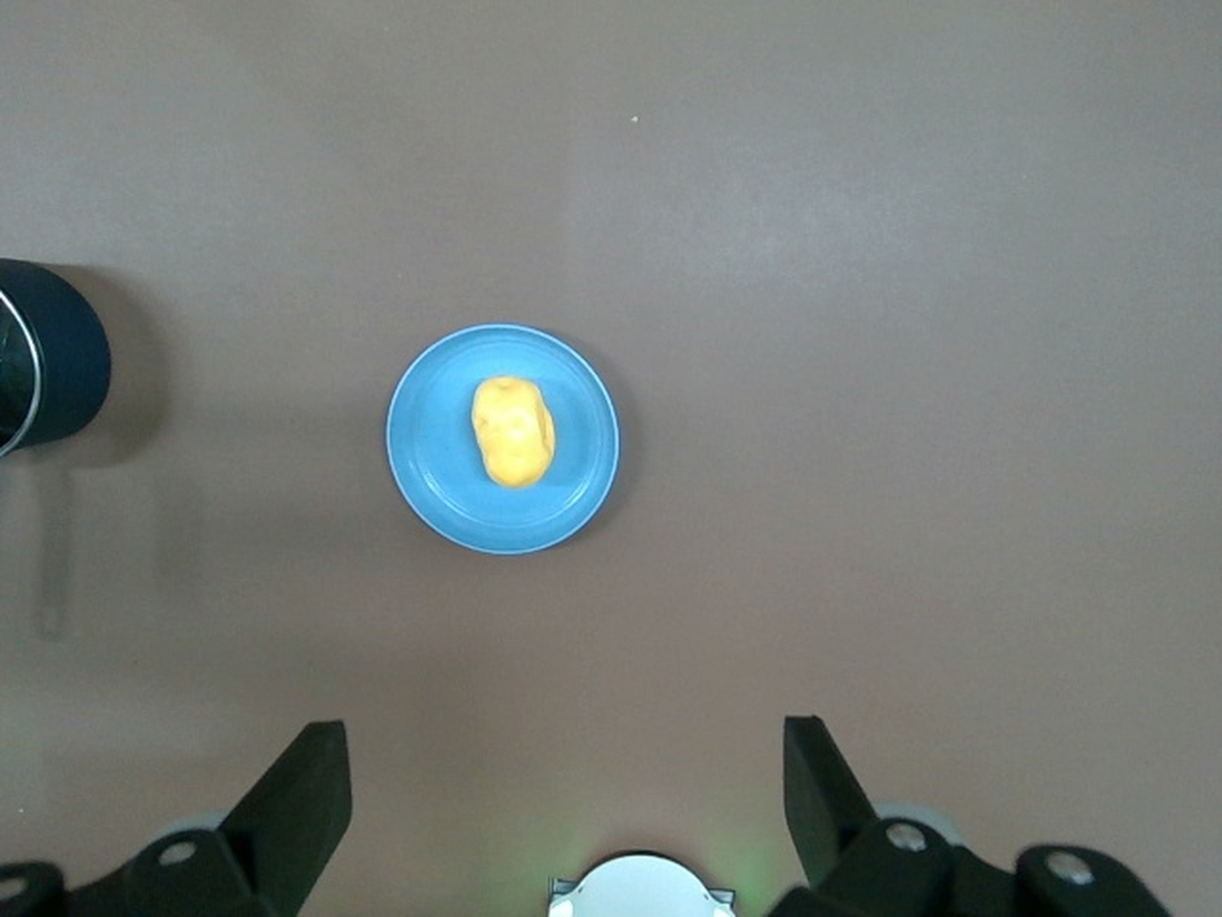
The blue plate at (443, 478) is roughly 8 inches across.
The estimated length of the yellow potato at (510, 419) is 4 inches.
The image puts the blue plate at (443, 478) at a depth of 26 inches.
